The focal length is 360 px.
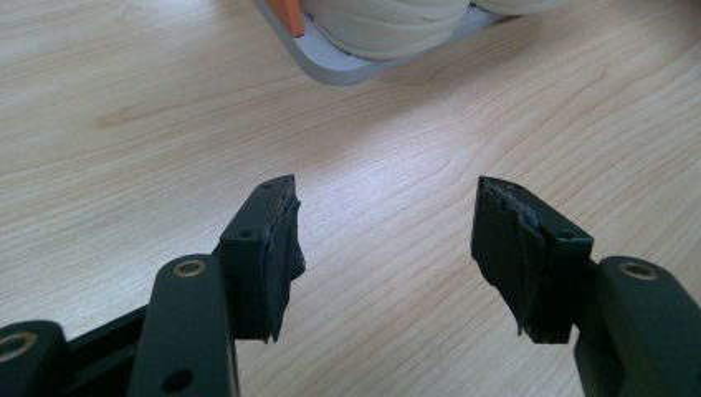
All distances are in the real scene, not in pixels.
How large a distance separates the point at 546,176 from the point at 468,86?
0.234 feet

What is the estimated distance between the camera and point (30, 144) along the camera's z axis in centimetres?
15.4

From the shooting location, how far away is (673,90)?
26.7 cm

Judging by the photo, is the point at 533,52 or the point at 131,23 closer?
the point at 131,23

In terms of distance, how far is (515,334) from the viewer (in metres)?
0.169

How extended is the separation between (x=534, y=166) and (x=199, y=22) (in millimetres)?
208

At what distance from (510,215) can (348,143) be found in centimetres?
11.5

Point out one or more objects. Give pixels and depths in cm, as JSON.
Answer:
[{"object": "grey rack", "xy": [346, 70], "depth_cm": 19.2}]

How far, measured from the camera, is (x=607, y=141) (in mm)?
231

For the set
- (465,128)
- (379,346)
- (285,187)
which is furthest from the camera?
(465,128)

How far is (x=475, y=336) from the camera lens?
0.164 m

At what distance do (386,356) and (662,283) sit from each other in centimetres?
11.2

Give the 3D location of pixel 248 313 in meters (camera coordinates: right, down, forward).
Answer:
(-0.021, 0.024, 0.075)

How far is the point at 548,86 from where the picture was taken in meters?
0.239

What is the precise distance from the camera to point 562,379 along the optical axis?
0.166 m

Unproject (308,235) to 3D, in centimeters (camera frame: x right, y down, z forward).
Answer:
(-1.9, 1.7, 16.5)

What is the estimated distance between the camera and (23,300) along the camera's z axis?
0.435 feet

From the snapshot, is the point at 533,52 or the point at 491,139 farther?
the point at 533,52
